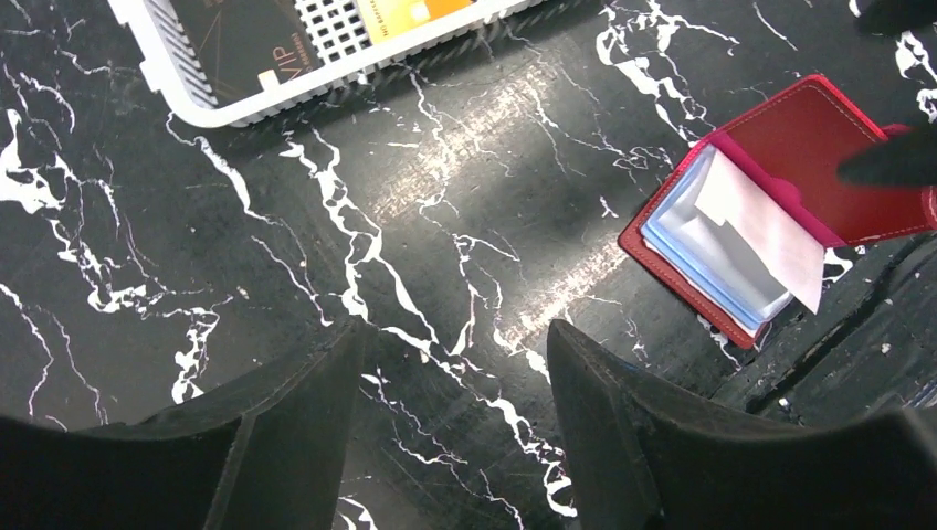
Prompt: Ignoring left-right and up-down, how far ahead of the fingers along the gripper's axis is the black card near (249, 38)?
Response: 17.2 cm

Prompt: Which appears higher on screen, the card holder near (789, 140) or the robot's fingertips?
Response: the card holder near (789, 140)

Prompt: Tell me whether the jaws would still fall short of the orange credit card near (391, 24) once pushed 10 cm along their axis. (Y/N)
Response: Y

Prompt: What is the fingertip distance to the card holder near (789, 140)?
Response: 22.1 cm

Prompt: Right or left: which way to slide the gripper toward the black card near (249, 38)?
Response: left

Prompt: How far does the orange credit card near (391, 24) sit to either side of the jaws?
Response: left 3.4 cm

